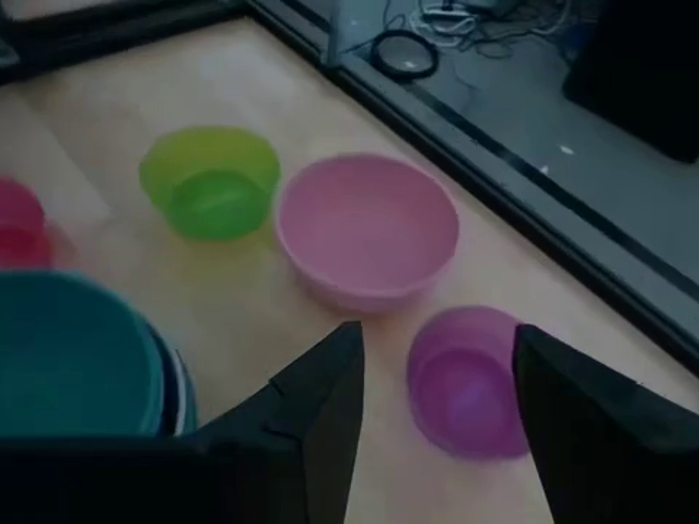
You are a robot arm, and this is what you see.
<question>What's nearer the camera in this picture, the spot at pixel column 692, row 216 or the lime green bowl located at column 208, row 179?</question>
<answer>The lime green bowl located at column 208, row 179.</answer>
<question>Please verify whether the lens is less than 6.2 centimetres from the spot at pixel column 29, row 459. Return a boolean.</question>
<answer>True</answer>
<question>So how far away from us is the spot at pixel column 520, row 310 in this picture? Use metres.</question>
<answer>Roughly 0.431 metres.</answer>
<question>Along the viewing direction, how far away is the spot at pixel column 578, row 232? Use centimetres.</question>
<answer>Roughly 148.2 centimetres.</answer>
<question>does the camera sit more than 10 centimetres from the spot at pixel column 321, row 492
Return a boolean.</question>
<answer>False</answer>
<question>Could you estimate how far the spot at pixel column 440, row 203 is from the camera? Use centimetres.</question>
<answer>Roughly 40.9 centimetres.</answer>
